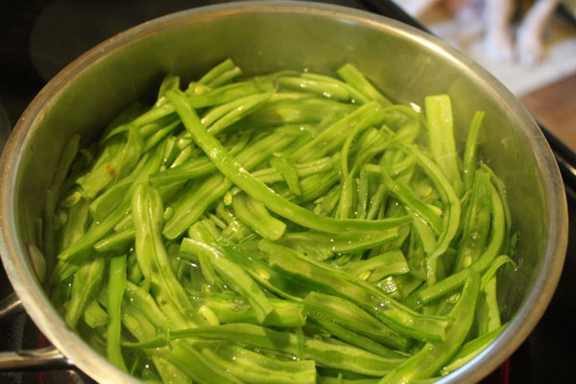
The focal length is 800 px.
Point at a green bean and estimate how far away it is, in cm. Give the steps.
Location: (261, 187)
Edge pixels: (169, 99), (384, 229)
Size in pixels = sqrt((384 - 169)^2 + (229 - 99)^2) = 251 px
True size ≈ 9.0 cm
Depth = focal length * true size / size in pixels = 800 * 9.0 / 251 = 28.7 cm
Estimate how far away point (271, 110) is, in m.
0.324
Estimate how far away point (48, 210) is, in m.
0.288
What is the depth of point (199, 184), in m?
0.295
